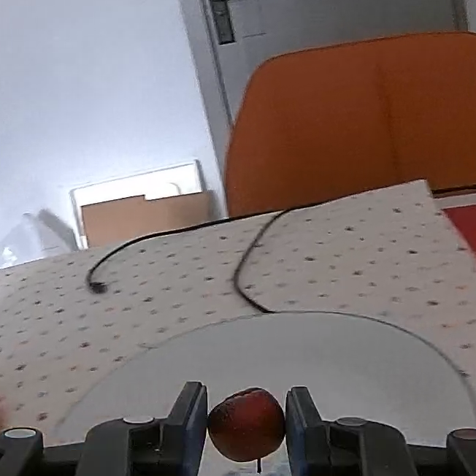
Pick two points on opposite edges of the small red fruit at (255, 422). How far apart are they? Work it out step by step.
Physical span ~ 1.8 cm
Opposite edges: (214, 443), (282, 409)
Apparent span = sqrt((282 - 214)**2 + (443 - 409)**2) = 76 px
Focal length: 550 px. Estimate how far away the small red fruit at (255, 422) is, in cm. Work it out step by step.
Distance from the camera = focal length * physical span / apparent span = 550 * 1.8 / 76 = 13.0 cm
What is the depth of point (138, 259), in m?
0.561
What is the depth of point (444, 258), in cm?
42.8
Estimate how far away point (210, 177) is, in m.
1.832
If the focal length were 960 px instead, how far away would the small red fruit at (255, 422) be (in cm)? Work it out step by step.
Distance from the camera = focal length * physical span / apparent span = 960 * 1.8 / 76 = 22.7 cm
